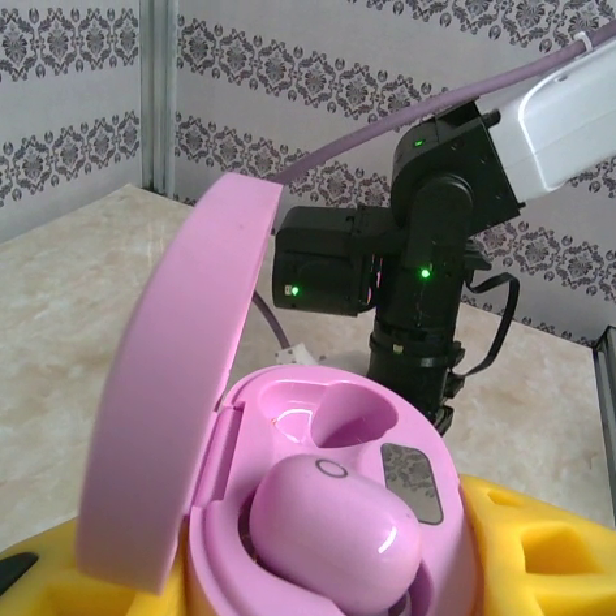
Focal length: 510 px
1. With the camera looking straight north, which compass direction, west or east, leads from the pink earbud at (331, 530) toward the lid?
west
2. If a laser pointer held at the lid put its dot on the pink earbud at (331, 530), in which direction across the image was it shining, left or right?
right
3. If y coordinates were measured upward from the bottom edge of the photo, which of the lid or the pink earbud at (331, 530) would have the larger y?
the lid
